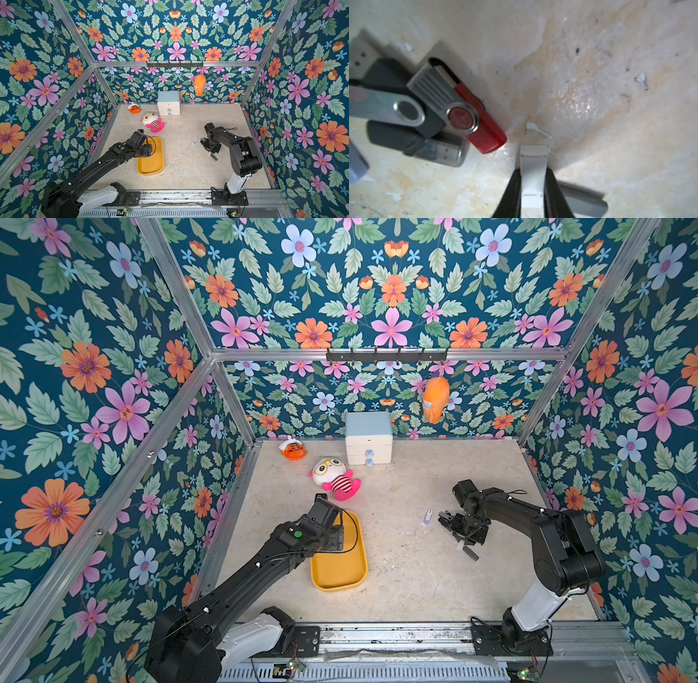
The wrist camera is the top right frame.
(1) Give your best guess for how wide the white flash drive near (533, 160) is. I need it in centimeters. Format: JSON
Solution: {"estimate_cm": 1.7}
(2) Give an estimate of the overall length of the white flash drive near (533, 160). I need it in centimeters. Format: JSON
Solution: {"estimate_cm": 4.6}
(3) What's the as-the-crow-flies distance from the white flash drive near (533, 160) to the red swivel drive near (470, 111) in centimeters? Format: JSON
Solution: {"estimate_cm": 4.8}
